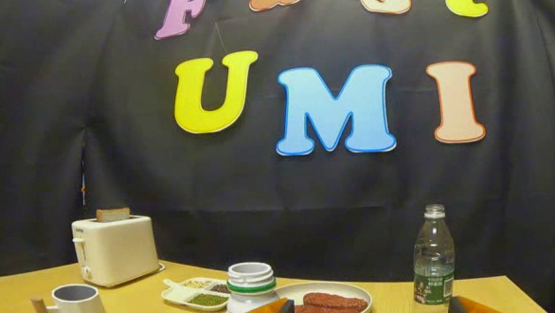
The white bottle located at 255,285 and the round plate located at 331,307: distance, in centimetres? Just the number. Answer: 36.5
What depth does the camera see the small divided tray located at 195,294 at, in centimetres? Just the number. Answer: 60.7
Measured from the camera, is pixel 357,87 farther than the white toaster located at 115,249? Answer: Yes.
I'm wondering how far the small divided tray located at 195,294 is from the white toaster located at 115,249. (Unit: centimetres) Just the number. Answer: 29.3
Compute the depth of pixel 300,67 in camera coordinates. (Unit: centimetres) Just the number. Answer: 101.6
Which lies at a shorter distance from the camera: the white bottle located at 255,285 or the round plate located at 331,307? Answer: white bottle
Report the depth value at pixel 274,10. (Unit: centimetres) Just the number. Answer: 110.0
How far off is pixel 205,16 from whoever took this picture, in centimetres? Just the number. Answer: 122.3
